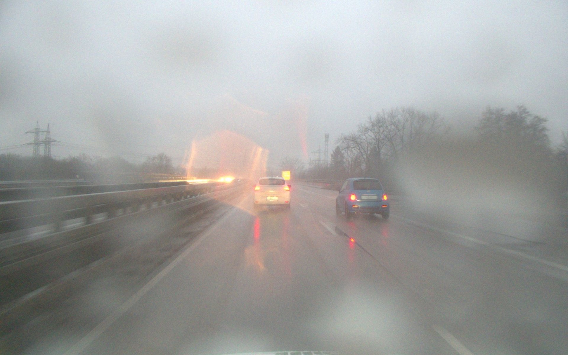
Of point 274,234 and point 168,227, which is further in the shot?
point 274,234

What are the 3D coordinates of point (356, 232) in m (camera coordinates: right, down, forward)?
(2.35, 1.92, 16.60)

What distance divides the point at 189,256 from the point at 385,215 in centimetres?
911

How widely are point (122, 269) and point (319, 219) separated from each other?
969 centimetres

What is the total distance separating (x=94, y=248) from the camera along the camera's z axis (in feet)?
28.2

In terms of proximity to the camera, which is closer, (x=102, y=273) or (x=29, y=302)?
(x=29, y=302)

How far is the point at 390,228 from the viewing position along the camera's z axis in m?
16.6

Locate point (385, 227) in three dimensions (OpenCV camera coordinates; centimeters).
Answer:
(338, 176, 1659)

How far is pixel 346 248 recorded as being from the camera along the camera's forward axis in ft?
54.6

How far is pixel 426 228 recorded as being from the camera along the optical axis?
1645 centimetres

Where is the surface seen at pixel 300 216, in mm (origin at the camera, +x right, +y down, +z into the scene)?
(511, 1752, 20868)

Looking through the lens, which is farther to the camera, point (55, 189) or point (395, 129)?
point (395, 129)

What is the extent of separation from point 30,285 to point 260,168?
49.8 feet

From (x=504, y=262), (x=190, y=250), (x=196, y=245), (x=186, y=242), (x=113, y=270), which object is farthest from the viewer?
(x=186, y=242)

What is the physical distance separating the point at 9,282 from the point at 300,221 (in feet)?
50.8

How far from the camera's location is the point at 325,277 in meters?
7.46

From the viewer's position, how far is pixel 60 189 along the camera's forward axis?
9.09m

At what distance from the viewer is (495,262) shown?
877 cm

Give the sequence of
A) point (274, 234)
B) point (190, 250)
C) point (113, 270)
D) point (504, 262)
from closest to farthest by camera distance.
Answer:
point (113, 270) → point (504, 262) → point (190, 250) → point (274, 234)

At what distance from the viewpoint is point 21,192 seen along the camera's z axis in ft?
25.4

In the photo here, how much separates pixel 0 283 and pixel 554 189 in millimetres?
35098

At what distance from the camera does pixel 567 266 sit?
836 centimetres

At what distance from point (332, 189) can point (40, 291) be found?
39.0 ft
